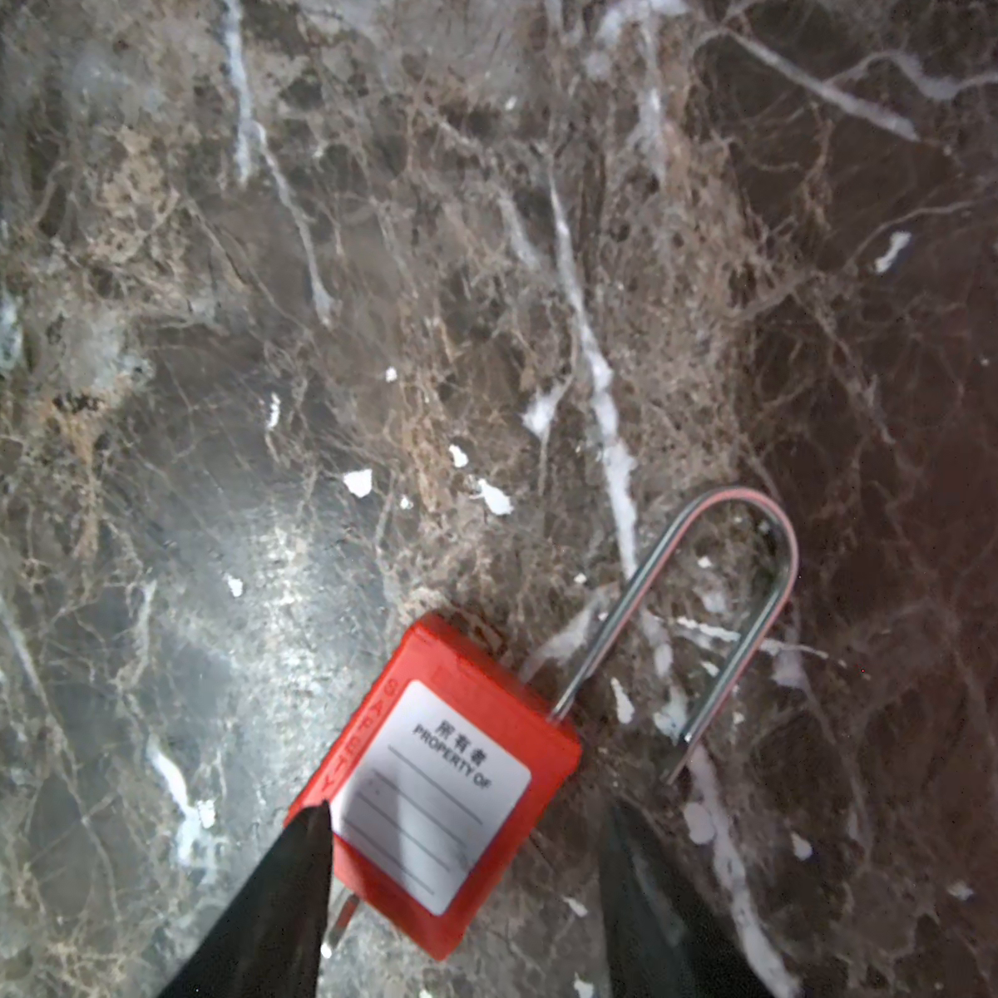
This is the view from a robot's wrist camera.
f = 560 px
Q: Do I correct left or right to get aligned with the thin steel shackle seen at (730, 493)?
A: right
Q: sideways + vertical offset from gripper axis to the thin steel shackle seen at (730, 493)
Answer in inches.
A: 2.3 to the right / 1.5 up
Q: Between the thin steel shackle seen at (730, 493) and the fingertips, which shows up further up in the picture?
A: the thin steel shackle seen at (730, 493)
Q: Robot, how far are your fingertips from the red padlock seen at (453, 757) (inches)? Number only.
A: 0.5
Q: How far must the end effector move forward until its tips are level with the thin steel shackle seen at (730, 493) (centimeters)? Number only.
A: 4.6
